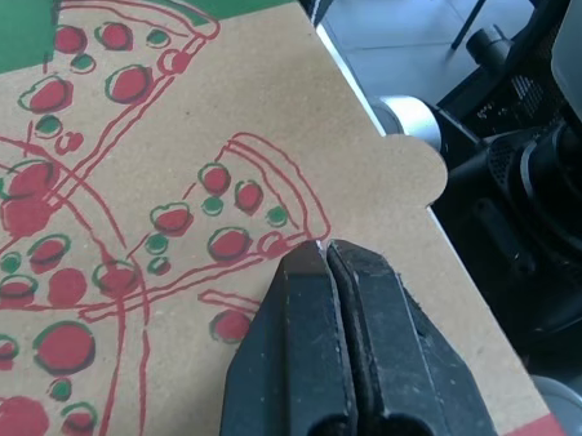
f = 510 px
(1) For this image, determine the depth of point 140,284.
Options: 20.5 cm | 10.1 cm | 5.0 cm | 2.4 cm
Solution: 10.1 cm
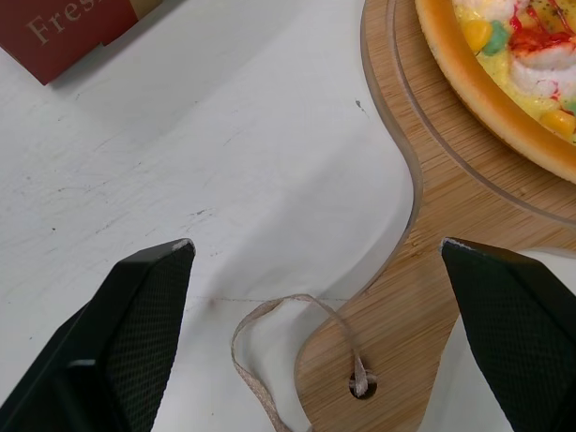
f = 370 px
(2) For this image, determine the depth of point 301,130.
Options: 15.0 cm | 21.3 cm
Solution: 15.0 cm
